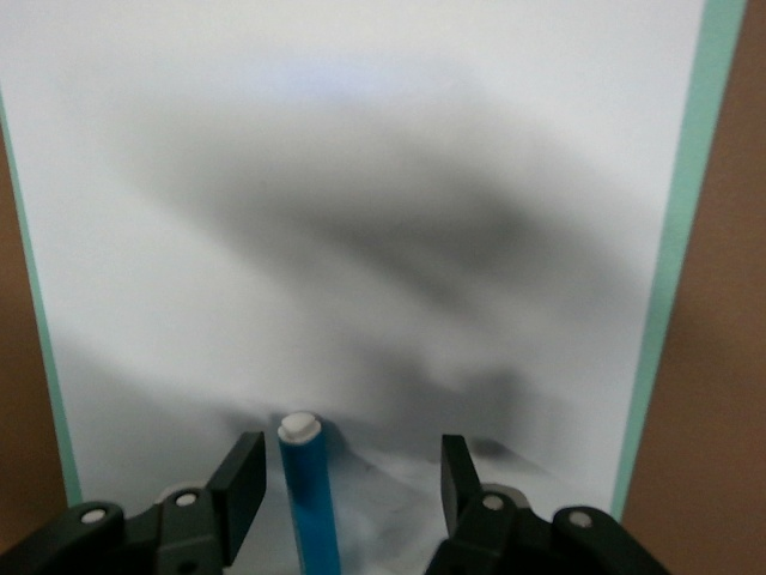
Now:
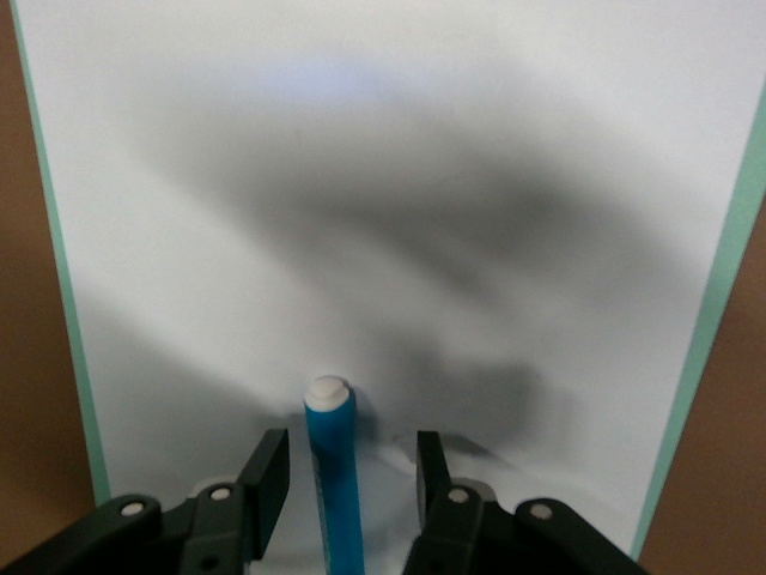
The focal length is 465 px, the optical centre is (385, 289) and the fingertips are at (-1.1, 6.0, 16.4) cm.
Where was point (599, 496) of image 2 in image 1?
[581, 494]
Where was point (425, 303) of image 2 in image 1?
[406, 319]
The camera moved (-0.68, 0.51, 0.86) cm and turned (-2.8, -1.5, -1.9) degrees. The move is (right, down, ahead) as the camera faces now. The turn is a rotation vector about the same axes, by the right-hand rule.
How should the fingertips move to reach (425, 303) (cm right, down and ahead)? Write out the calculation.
Same point in image 1: (406, 319)
Lens distortion: small
Without the rotation = (406, 319) rotated by (2.8, 1.5, 1.9) degrees = (418, 297)
Parallax in x = 418 - 425 = -7 px, too small to triangulate
Estimated depth ≈ 15.1 cm
Right of the camera = (x - centre x) · depth / focal length = (425 - 385) · 15.1 / 465 = 1.3 cm
Down from the camera = (y - centre y) · depth / focal length = (303 - 289) · 15.1 / 465 = 0.5 cm
Offset = (right, down, depth) - fingertips = (1.3, 0.5, 15.1) - (-1.1, 6.0, 16.4) = (2.4, -5.5, -1.3) cm
Between the fingers? no
